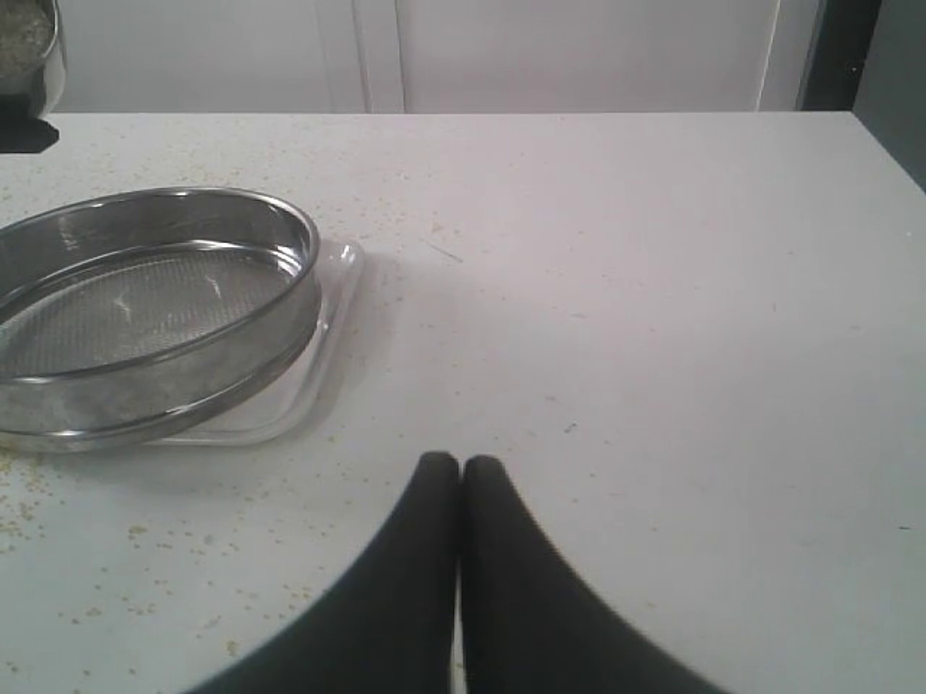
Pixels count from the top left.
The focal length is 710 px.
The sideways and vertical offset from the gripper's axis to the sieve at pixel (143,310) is 19.4 cm to the left and 8.1 cm down.
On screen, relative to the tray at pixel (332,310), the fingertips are lower.
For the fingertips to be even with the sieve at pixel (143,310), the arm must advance 32.2 cm.
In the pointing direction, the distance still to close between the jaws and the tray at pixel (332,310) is 30.9 cm.
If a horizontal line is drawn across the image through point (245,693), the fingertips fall above it.
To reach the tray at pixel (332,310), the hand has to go left.
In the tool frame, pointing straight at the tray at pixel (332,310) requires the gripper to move down.
